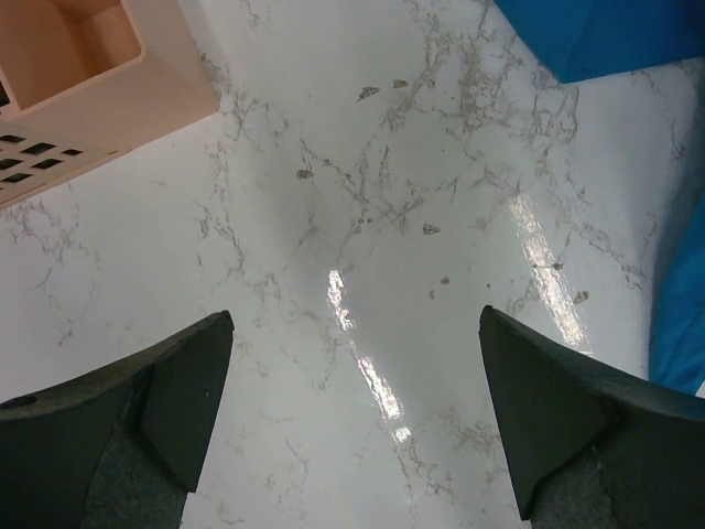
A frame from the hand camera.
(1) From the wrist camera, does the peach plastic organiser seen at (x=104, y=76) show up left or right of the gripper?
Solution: Left
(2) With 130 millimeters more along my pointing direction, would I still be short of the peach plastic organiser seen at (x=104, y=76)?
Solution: No
